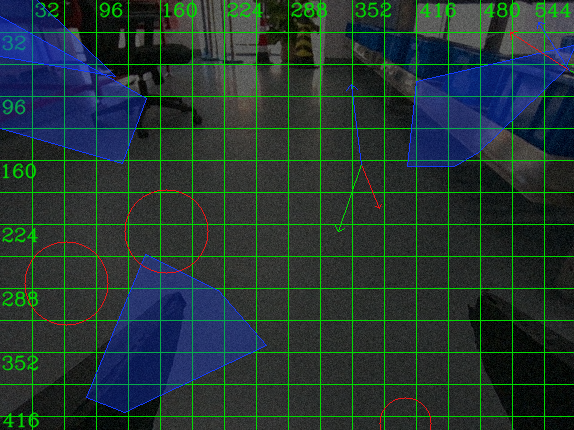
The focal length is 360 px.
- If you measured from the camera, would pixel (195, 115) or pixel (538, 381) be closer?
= pixel (538, 381)
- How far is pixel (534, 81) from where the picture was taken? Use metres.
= 0.87
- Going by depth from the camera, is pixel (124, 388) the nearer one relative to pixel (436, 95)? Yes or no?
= Yes.
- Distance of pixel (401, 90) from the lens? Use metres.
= 1.79
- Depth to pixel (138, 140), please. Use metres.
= 2.00
